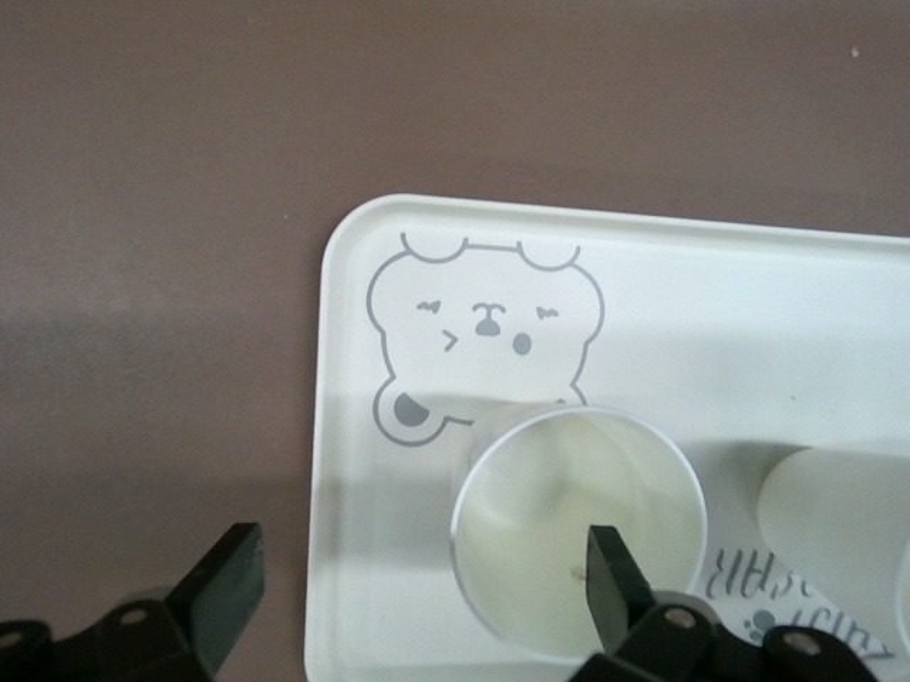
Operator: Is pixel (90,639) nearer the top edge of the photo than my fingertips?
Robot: No.
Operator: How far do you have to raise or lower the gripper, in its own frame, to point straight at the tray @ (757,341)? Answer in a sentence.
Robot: The gripper's vertical error to the tray @ (757,341), expressed in its own frame, is 5.7 cm up.
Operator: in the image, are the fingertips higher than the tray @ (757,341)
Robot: No.
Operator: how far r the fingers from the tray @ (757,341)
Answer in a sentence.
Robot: The separation between the fingertips and the tray measures 18.3 cm.
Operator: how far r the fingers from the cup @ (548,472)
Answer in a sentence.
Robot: The separation between the fingertips and the cup @ (548,472) measures 9.1 cm.
